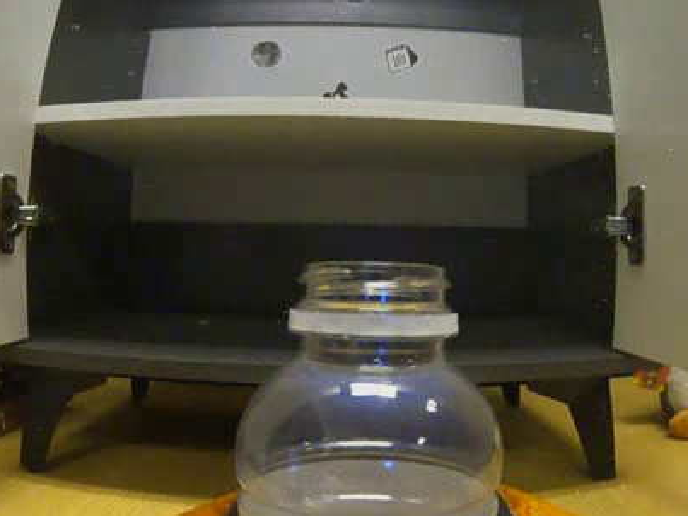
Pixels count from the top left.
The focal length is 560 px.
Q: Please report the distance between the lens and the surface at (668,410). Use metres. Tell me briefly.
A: It's roughly 0.504 meters from the lens.
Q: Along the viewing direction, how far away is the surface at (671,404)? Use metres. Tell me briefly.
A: About 0.492 meters from the camera.
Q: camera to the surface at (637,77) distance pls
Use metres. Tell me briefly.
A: About 0.352 meters from the camera.
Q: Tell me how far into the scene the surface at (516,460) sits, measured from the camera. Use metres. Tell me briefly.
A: Estimated at 0.458 meters.
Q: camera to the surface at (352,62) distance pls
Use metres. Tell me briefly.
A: The depth is 0.634 meters.
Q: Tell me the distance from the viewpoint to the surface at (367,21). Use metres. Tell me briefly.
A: I'd say 0.632 meters.
